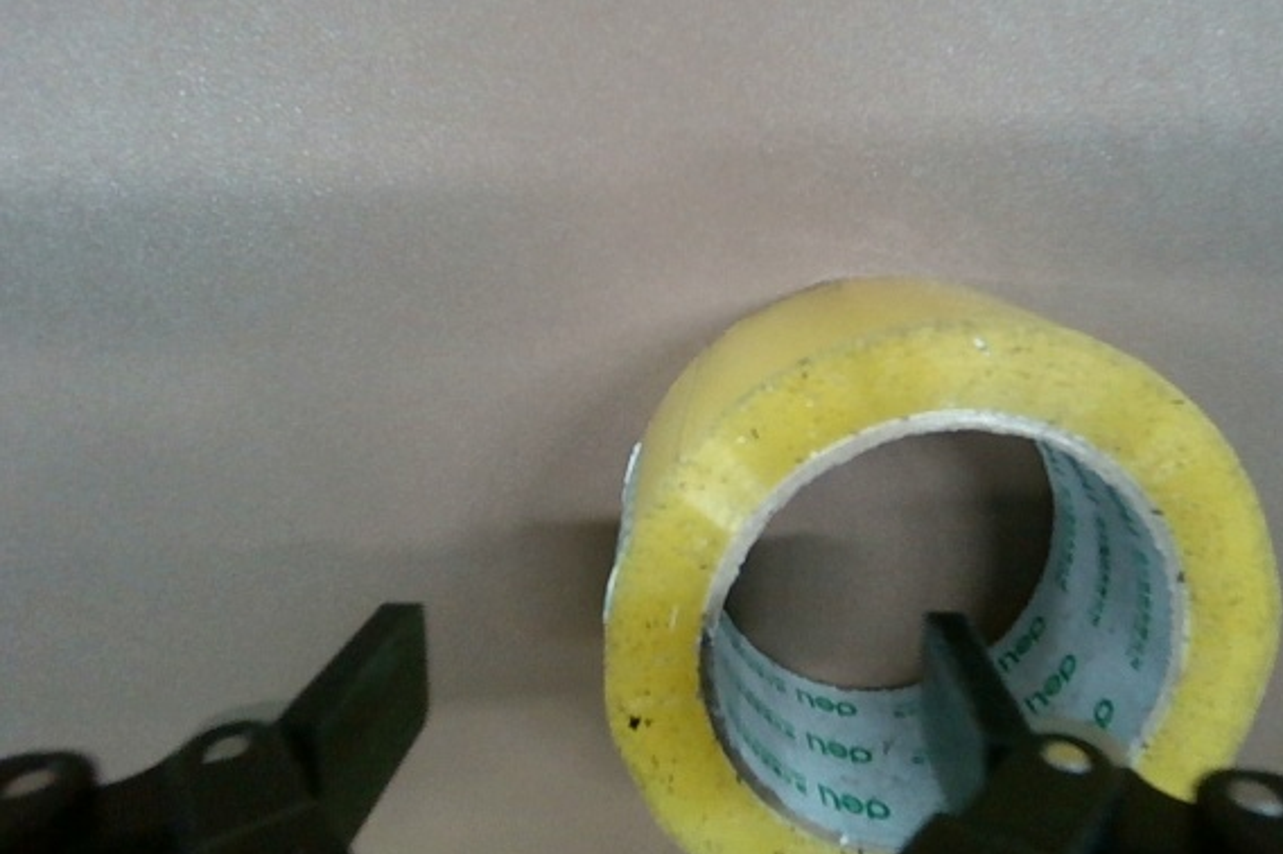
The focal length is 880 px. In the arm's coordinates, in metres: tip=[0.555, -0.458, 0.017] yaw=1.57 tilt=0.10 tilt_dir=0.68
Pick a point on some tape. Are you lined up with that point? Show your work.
Tape: pixel (678, 570)
Where the gripper would land: (674, 661)
Offset right in the picture ~ 0.002 m
Offset up in the picture ~ 0.034 m
Picture right, in the arm's axes = (cos(yaw), sin(yaw)) = (cos(1.57), sin(1.57)) = (0.001, 1.000)
Picture up, in the arm's axes = (-sin(yaw), cos(yaw)) = (-1.000, 0.001)
Move = offset right * picture right + offset up * picture up = 0.002 * (0.001, 1.000) + 0.034 * (-1.000, 0.001) = (-0.034, 0.002) m
Target = tip + move = (0.555, -0.458) + (-0.034, 0.002) = (0.521, -0.456) m
Length of the move = sqrt((-0.034)**2 + 0.002**2) = 0.034 m
Lined up (within 0.02 m)? 0.034 >= 0.02, so no
